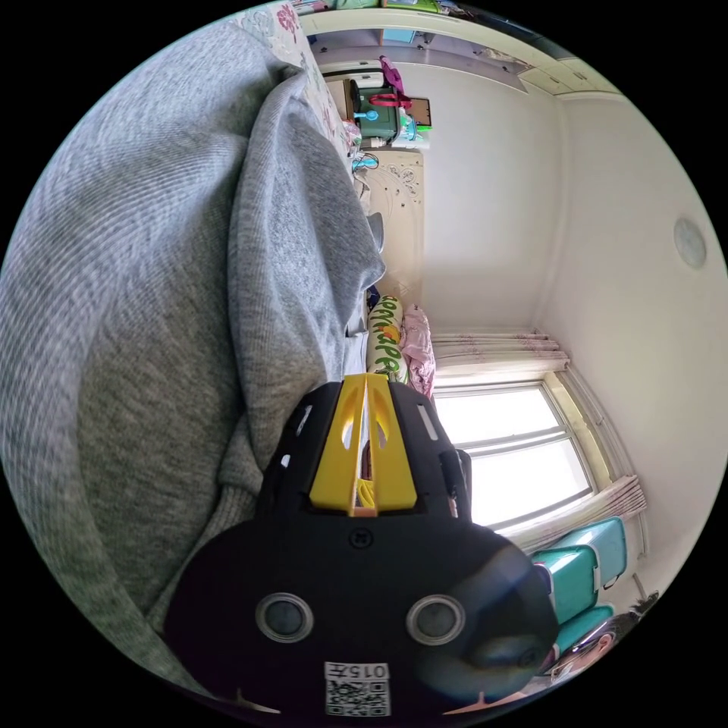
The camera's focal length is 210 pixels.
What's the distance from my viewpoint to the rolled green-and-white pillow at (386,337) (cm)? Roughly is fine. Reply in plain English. The rolled green-and-white pillow at (386,337) is at a depth of 166 centimetres.
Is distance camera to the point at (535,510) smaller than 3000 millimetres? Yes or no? yes
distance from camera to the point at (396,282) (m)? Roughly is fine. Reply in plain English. Relative to the camera, the point at (396,282) sits at a depth of 2.33 metres.
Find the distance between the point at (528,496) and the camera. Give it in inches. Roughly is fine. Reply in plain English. The distance from the camera to the point at (528,496) is 55 inches.
